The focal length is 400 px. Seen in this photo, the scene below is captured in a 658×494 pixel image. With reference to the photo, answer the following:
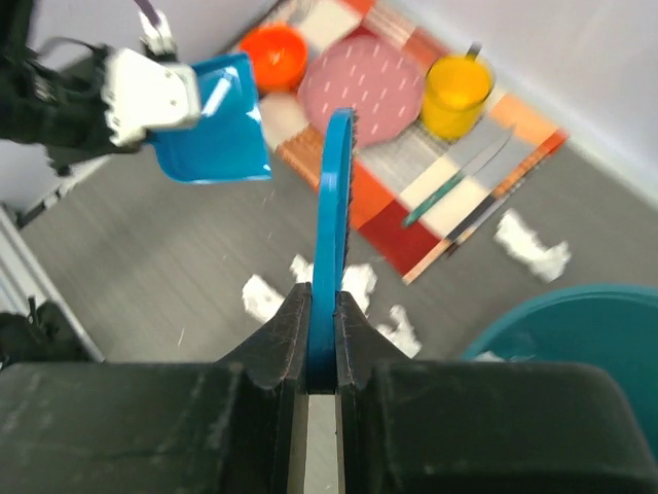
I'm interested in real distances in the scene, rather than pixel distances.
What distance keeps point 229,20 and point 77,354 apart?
23.32 inches

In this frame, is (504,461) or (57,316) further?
(57,316)

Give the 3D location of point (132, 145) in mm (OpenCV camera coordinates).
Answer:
(-157, -80, 316)

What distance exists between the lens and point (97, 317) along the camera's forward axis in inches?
22.75

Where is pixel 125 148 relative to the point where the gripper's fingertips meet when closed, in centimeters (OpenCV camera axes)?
(-16.1, -9.6, 17.0)

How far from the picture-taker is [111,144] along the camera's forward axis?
1.018 ft

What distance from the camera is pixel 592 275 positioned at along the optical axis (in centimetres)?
52.8

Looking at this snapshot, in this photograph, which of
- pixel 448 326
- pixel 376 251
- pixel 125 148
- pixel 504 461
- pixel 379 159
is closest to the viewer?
pixel 504 461

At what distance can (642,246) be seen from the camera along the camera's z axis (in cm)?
53.4

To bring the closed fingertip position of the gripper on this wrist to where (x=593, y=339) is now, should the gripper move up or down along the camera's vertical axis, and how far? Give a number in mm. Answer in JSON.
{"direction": "down", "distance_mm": 64}

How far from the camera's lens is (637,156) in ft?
1.798

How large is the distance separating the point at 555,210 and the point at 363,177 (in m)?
0.274

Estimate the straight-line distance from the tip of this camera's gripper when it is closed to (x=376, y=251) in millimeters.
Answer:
422

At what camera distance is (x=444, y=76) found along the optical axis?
55.4 cm

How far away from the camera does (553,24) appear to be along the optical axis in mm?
507

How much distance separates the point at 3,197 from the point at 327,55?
0.573 meters

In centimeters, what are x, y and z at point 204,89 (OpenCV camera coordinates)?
(-12.7, -15.8, 40.2)

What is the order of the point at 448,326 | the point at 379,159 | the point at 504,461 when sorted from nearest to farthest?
the point at 504,461 < the point at 448,326 < the point at 379,159

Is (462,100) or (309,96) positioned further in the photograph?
(309,96)

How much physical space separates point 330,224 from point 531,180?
0.529m

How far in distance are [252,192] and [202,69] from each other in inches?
9.24

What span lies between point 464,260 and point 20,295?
0.654 m

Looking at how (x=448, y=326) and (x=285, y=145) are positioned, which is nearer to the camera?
(x=448, y=326)

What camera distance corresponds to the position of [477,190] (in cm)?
57.4

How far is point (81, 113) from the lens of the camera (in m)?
0.297

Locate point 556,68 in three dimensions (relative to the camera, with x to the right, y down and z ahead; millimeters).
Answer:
(312, -245, 549)

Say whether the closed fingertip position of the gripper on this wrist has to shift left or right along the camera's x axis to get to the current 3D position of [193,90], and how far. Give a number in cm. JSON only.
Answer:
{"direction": "left", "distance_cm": 9.7}
